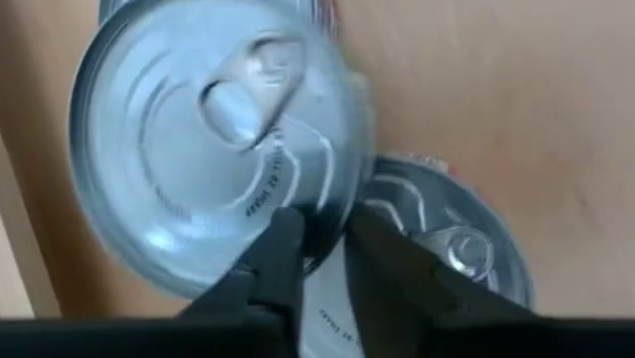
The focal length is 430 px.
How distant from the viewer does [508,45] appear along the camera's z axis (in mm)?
150

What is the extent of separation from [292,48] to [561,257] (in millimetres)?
120

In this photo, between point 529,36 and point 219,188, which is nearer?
point 219,188

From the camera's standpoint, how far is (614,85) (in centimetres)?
14.4

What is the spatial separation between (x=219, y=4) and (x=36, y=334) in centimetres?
8.5

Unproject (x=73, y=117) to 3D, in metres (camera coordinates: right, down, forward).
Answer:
(-0.066, -0.017, 0.110)

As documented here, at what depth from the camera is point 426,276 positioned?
2.88 inches

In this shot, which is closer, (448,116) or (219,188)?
(219,188)

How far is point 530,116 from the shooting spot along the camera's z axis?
0.15 metres

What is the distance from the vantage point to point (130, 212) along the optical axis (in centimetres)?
11.1

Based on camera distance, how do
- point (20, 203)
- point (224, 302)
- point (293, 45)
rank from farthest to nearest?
point (20, 203) > point (293, 45) > point (224, 302)

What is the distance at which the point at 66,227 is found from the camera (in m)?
0.21

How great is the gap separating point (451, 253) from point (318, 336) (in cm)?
4.0

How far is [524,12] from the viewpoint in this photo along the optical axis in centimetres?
14.7

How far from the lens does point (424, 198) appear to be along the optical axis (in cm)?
11.9

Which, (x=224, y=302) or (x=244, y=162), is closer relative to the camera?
(x=224, y=302)

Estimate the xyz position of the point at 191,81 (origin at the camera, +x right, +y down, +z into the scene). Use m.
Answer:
(-0.031, -0.024, 0.103)

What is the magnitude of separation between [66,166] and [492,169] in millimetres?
191

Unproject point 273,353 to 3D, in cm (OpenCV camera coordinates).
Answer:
(-0.5, 1.9, 4.7)

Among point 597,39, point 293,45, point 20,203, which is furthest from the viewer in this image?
point 20,203

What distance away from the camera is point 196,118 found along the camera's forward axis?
10.3 centimetres

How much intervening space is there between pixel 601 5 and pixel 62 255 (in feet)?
0.82

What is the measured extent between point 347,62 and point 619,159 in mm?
94
